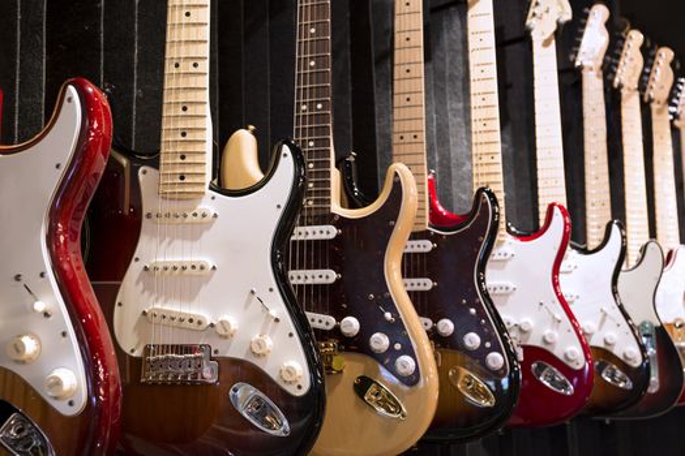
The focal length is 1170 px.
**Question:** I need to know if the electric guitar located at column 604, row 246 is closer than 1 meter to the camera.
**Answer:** No.

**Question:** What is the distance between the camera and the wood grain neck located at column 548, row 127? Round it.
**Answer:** 2.6 meters.

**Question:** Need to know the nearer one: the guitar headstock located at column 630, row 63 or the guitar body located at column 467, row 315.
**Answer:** The guitar body.

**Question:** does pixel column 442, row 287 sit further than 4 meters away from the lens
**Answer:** No.

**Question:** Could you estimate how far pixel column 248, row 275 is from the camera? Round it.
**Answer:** 1.6 meters.

